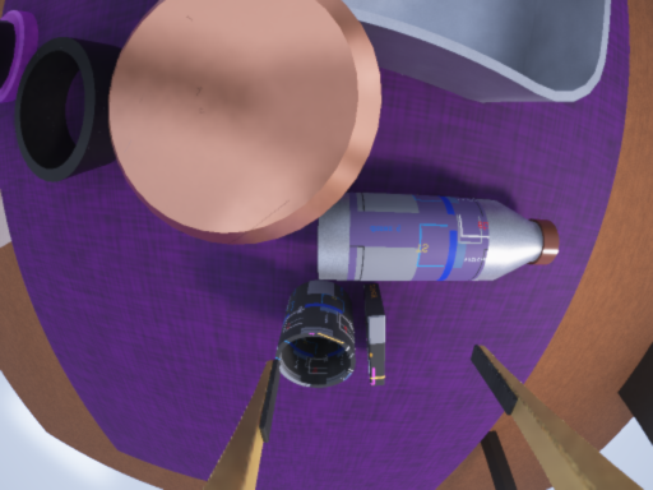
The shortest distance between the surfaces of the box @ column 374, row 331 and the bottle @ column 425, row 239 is 2 cm.
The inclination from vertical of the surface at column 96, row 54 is 0°.
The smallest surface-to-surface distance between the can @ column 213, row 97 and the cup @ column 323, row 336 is 8 cm.
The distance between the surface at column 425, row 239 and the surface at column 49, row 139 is 26 cm.
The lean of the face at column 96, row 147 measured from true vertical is 0°.
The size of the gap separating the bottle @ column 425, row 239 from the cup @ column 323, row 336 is 2 cm.
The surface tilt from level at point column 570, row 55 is 90°.
